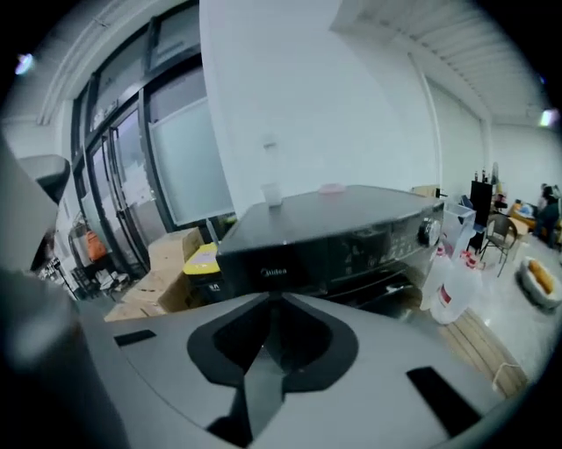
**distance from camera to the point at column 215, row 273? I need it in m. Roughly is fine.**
about 0.78 m

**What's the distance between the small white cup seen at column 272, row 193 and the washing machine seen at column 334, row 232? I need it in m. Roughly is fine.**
about 0.32 m

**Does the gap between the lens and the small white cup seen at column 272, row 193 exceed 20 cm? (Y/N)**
Y

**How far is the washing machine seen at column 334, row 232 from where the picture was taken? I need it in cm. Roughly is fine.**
about 21 cm

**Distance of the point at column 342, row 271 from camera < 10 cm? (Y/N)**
N

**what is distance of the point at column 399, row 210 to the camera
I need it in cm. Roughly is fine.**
about 22 cm

